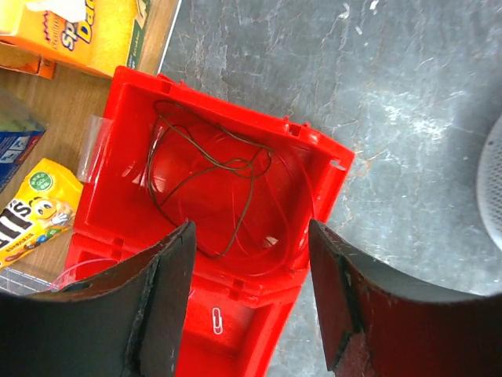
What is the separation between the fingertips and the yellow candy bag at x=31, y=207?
Approximately 208 mm.
